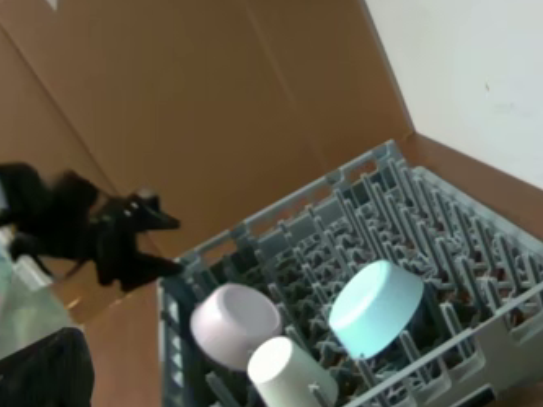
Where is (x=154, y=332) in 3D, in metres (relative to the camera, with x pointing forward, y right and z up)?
(0.972, -0.200, -0.226)

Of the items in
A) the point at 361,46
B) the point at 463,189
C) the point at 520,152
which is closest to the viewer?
the point at 520,152

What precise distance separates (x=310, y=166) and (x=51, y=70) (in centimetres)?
50.8

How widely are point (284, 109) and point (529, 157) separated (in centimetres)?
48.6

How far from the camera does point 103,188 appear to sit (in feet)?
3.436

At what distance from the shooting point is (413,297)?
553 millimetres

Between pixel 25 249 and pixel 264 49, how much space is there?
1.826 feet

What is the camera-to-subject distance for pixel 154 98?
1.012 meters

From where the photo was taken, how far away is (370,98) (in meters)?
1.091

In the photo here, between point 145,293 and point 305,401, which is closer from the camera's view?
point 305,401

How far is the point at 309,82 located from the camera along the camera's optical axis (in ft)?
3.454

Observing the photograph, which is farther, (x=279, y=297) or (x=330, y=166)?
(x=330, y=166)

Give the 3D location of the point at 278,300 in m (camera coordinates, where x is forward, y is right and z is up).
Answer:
(0.835, 0.013, -0.150)

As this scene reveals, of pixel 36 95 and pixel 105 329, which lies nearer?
pixel 36 95

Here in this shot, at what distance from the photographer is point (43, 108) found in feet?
3.236

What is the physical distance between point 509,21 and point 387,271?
36.7 centimetres

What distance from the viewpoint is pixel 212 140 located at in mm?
1056

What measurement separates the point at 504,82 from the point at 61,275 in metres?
0.887

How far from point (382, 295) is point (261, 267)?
0.404 metres

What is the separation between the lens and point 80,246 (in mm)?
691

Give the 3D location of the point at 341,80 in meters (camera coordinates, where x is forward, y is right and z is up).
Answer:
(1.064, 0.145, 0.251)

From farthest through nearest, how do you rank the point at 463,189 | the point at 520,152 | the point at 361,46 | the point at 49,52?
the point at 361,46, the point at 49,52, the point at 463,189, the point at 520,152

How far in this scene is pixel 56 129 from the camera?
1.001 meters
